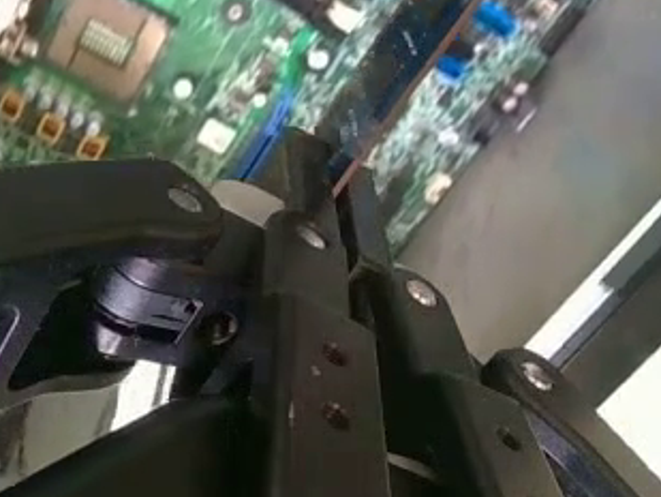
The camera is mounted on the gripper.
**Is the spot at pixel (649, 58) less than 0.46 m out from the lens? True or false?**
true

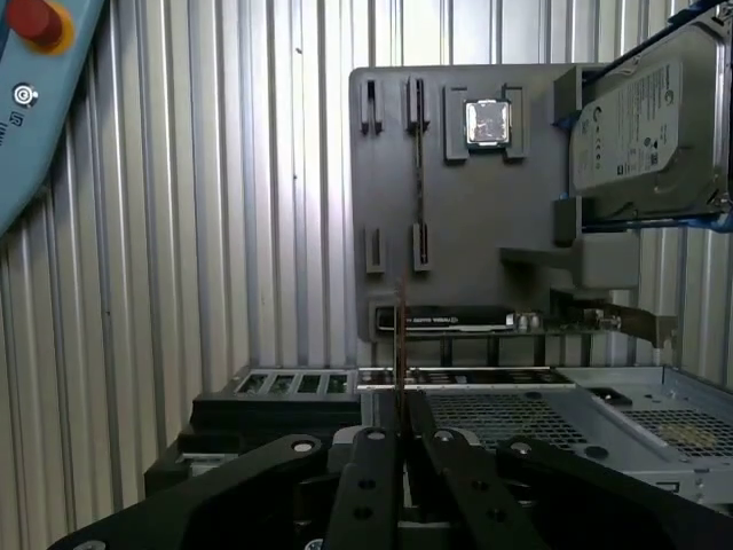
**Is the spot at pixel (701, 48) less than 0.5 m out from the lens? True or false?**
true

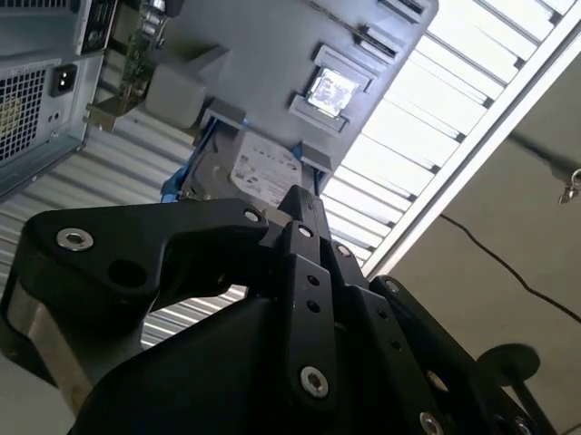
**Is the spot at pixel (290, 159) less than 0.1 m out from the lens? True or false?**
false

